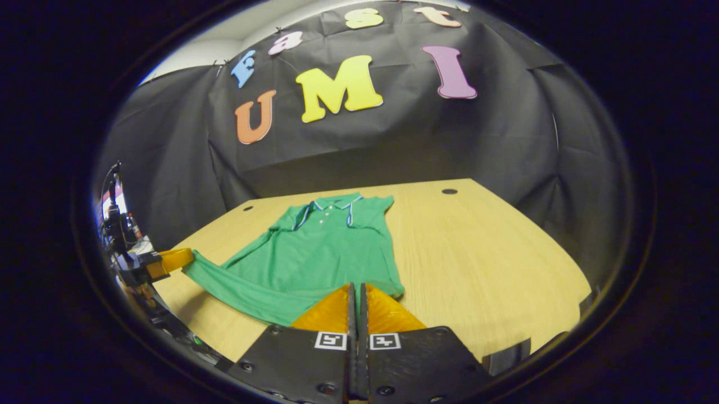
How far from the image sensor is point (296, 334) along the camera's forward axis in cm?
6.2

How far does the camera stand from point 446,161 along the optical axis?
0.605m

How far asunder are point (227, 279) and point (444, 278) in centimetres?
37.9

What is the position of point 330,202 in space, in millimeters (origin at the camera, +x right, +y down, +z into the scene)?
(-102, -18, 594)

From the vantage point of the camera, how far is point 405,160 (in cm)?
63.7

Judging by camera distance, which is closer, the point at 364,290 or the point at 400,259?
the point at 364,290

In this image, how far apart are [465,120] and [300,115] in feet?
2.174

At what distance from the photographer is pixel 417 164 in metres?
0.638

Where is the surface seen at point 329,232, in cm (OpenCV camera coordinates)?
(-7.6, 6.8, 42.0)

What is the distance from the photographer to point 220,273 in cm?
24.7

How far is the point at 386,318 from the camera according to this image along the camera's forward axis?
0.289 ft

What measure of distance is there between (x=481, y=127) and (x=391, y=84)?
0.377 metres

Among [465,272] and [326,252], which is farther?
[326,252]

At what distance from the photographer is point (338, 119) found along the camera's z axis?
616mm

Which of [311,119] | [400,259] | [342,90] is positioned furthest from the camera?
[311,119]

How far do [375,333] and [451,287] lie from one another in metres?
0.196

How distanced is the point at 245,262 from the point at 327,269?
0.207m

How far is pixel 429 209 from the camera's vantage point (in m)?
0.455

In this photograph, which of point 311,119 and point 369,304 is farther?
point 311,119

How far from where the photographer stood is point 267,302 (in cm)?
20.8

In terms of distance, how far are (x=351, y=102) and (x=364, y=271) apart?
651 millimetres

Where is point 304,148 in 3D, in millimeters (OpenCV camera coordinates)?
(-239, -278, 689)

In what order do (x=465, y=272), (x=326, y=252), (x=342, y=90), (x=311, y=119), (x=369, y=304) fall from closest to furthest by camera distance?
1. (x=369, y=304)
2. (x=465, y=272)
3. (x=326, y=252)
4. (x=342, y=90)
5. (x=311, y=119)
